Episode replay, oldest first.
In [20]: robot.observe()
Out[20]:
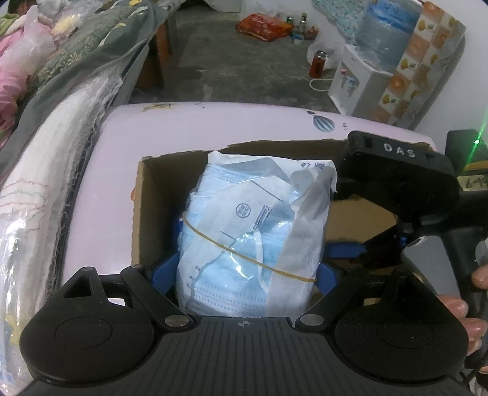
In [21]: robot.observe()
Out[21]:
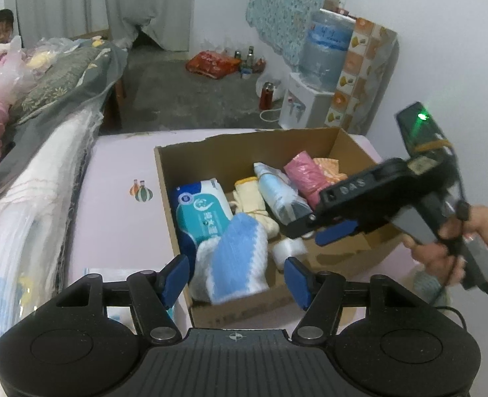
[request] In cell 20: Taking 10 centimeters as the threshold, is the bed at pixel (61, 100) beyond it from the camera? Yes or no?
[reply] yes
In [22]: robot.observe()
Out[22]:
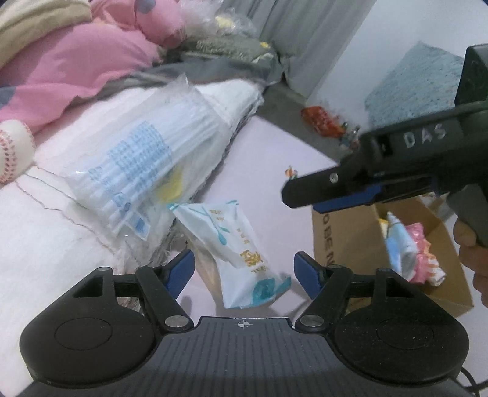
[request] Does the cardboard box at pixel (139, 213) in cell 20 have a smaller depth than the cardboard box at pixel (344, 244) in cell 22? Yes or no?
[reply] yes
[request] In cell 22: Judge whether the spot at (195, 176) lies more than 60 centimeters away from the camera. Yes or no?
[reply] no
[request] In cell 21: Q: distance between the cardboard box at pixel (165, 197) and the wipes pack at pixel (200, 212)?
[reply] 6.7 centimeters
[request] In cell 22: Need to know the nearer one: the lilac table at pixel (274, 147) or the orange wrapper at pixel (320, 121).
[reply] the lilac table
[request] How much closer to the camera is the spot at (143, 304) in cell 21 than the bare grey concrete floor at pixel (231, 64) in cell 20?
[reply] 119.1 centimeters
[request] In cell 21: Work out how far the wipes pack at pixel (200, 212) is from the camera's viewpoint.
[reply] 30.4 centimeters
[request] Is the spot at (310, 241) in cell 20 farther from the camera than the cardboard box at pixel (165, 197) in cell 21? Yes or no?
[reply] no
